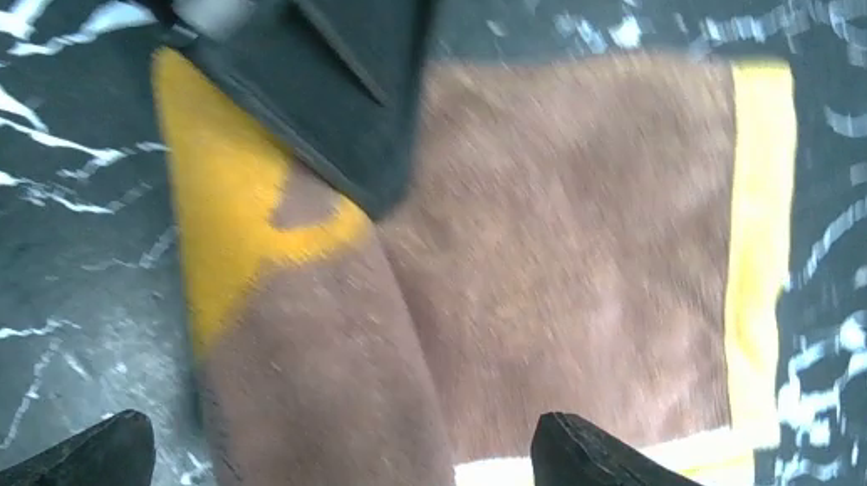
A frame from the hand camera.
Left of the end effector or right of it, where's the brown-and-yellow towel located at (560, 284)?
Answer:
Right.
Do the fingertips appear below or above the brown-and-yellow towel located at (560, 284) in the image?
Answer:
Below.
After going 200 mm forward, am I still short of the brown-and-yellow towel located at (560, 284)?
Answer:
Nope.
